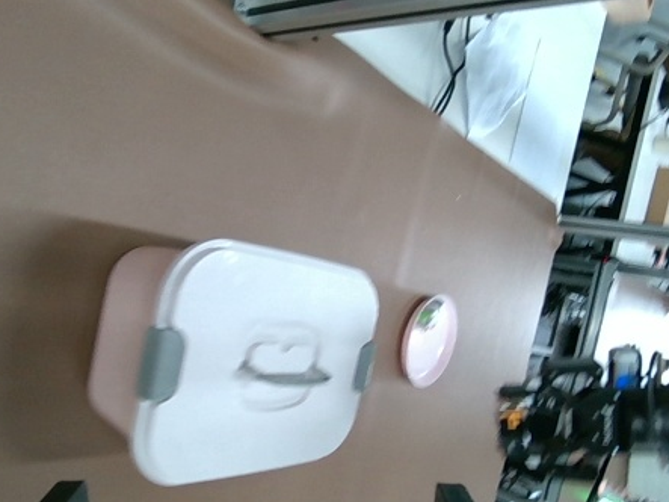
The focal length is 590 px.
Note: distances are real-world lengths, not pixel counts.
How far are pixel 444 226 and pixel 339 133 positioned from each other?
373mm

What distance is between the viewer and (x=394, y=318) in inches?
42.14

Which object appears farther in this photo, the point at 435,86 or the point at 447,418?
the point at 447,418

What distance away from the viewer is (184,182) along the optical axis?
2.214ft

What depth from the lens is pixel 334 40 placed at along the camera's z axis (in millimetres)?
839

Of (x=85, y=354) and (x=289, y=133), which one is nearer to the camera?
(x=85, y=354)

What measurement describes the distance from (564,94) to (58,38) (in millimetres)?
1323

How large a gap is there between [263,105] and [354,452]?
0.627m

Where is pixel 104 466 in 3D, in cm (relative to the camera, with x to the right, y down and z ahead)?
(-26.2, 24.6, 63.6)

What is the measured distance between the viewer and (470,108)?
1.169 metres

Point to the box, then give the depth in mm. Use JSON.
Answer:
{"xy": [248, 363], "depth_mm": 577}

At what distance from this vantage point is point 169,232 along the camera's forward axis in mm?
668

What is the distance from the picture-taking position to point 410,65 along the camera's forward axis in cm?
99.6

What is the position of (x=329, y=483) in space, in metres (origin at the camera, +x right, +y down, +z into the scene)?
(-0.008, 0.401, 0.987)

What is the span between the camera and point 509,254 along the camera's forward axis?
4.668 ft

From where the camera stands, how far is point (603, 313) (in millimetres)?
2135

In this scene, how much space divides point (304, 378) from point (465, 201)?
68.5cm

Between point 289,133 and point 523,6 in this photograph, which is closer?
point 523,6
